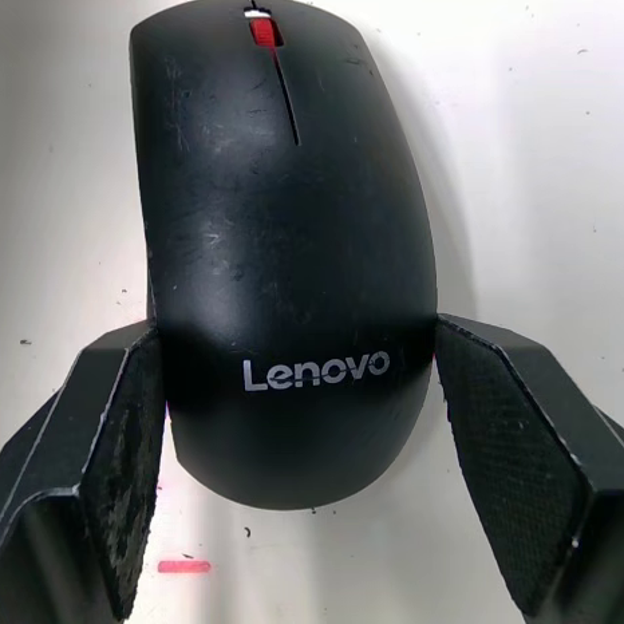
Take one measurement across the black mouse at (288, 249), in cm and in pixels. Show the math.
Physical size ≈ 6.2 cm
Edge pixels: (149, 262), (431, 236)
Apparent size = √((431 − 149)² + (262 − 236)²) = 283 px
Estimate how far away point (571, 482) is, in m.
0.061
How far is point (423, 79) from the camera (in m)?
0.156
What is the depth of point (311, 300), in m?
0.095
